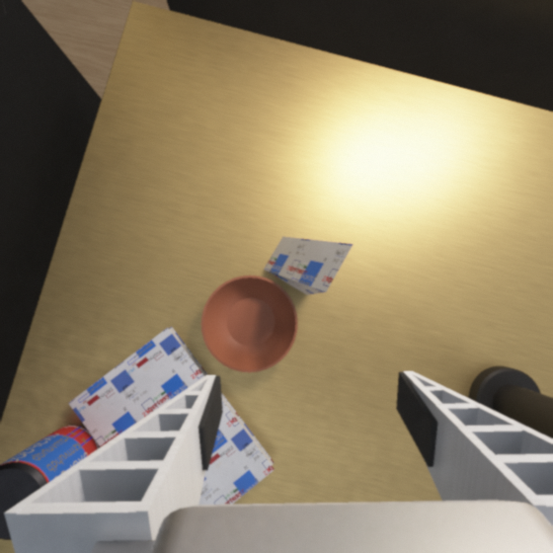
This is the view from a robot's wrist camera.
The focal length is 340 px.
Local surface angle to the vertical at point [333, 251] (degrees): 26
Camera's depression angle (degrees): 85
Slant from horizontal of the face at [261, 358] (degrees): 53
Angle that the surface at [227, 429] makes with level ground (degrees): 0
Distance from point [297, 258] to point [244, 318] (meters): 0.12
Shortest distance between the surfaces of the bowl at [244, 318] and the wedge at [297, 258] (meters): 0.01
